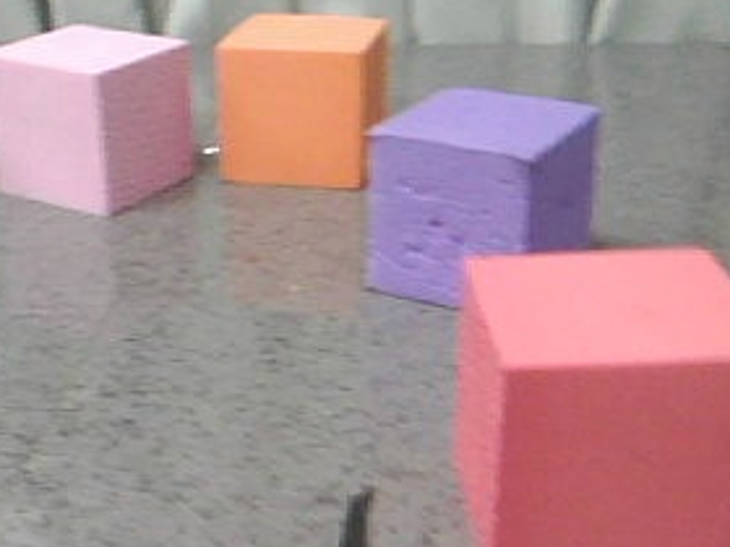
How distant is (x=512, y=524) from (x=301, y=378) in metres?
0.12

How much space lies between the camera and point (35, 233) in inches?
19.76

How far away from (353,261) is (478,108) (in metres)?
0.07

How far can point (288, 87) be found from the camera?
1.740ft

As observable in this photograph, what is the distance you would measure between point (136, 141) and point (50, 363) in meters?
0.15

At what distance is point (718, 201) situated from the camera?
0.53m

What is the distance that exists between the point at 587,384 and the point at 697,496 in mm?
40

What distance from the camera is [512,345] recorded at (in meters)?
0.28

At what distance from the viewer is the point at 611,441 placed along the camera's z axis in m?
0.28

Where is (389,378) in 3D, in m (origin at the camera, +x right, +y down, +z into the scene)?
(0.008, 0.032, 0.392)

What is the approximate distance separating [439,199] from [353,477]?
0.12 metres

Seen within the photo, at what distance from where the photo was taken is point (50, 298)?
17.55 inches

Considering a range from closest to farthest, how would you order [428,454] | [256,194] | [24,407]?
1. [428,454]
2. [24,407]
3. [256,194]

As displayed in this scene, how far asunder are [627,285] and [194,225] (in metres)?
0.24

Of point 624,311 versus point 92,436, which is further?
point 92,436

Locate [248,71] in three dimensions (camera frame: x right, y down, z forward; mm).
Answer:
(-48, -83, 531)

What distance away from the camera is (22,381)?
0.39m

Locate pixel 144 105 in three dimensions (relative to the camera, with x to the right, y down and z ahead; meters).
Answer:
(-0.090, -0.068, 0.521)

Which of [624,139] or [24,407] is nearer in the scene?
[24,407]

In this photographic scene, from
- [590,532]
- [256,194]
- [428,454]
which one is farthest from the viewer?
[256,194]

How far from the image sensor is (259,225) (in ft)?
1.66

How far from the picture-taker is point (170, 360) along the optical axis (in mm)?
403

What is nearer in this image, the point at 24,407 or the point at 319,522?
the point at 319,522
